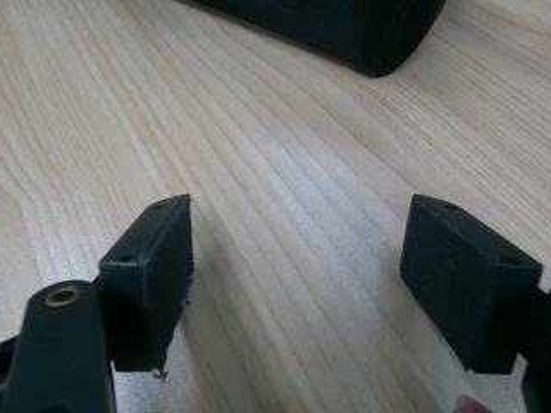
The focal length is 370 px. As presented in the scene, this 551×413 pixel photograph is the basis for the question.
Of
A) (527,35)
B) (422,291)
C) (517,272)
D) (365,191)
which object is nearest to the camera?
(517,272)

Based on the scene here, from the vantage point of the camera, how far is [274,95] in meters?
0.14

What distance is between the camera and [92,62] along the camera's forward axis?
15.0 centimetres

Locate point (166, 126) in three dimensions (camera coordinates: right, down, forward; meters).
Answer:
(-0.039, -0.029, 0.133)

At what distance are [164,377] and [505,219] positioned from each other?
107mm

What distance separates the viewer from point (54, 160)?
0.411ft

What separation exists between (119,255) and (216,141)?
0.250 ft

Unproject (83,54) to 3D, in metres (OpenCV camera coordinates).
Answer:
(-0.081, -0.064, 0.153)

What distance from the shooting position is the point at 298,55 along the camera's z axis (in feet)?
0.50

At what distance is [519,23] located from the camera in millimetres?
163

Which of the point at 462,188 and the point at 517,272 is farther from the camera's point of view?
the point at 462,188

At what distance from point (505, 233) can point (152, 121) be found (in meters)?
0.12

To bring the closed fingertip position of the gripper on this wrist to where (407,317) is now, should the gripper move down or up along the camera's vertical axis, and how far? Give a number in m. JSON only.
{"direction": "down", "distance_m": 0.021}

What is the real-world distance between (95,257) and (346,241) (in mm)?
74

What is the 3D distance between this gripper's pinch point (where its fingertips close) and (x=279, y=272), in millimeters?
13

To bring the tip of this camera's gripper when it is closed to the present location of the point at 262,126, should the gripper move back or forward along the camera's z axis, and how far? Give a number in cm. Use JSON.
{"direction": "forward", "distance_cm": 2.0}

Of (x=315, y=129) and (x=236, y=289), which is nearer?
(x=236, y=289)

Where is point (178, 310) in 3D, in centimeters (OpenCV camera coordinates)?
(-2.1, 2.2, 7.9)

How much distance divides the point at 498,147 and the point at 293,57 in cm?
8.2

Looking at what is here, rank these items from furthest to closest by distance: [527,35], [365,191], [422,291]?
[527,35] → [365,191] → [422,291]

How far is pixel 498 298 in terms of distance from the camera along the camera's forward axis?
0.206 ft

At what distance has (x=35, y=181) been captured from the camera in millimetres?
121

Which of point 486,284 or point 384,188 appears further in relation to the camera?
point 384,188

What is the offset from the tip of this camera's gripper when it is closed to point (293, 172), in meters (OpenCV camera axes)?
(0.001, -0.020, 0.010)

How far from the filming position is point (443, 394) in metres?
0.09

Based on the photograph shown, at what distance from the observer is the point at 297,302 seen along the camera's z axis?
102 millimetres

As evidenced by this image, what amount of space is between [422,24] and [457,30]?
0.04 meters
